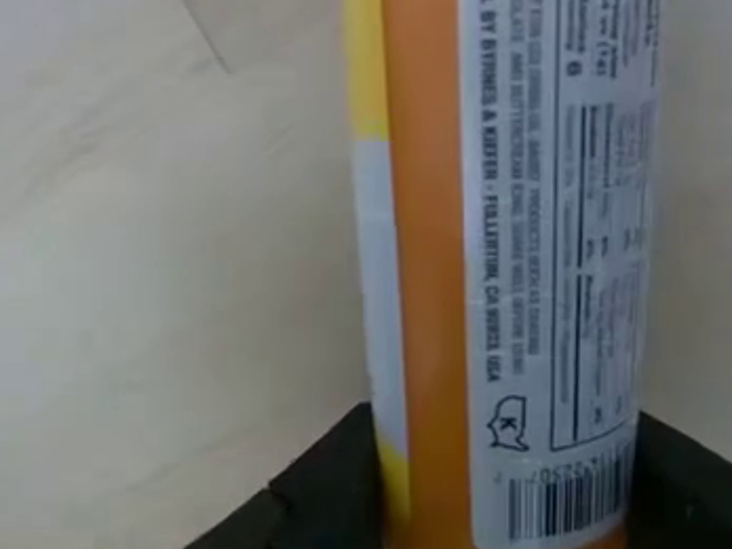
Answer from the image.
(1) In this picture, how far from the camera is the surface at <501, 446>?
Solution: 7.0 cm
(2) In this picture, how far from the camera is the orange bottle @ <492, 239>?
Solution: 6.4 cm
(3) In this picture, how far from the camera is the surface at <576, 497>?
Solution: 7.2 cm
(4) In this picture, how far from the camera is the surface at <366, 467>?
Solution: 8.1 cm
